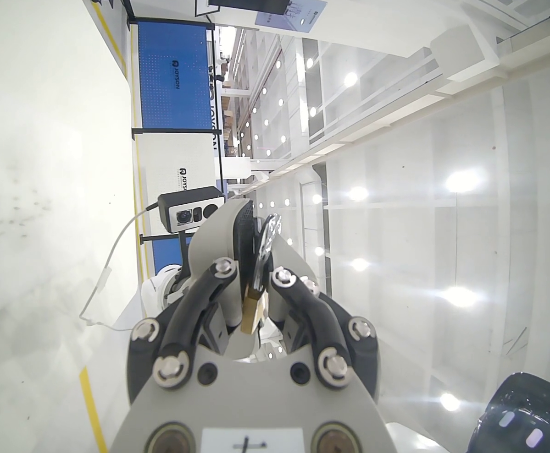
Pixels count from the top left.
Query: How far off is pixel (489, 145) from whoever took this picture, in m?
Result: 3.464 meters
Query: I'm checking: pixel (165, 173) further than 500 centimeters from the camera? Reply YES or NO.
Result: NO
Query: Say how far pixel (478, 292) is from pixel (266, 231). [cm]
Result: 517.1 centimeters
